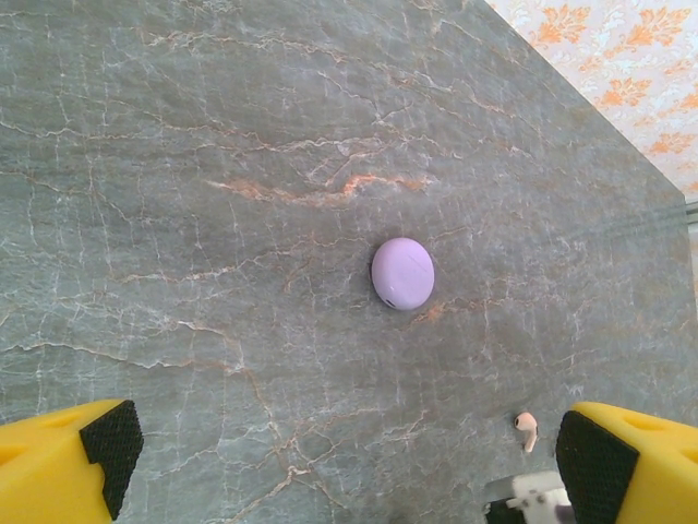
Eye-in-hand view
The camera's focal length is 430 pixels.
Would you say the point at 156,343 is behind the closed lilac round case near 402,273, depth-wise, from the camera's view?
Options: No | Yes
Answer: No
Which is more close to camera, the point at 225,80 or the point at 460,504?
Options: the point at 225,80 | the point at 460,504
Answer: the point at 225,80
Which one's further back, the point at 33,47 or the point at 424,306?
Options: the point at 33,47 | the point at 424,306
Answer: the point at 424,306
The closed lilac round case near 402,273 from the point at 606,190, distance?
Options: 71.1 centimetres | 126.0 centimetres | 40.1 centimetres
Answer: 40.1 centimetres
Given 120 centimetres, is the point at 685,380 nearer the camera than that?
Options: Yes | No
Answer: Yes
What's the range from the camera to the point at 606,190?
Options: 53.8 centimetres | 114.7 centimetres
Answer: 53.8 centimetres
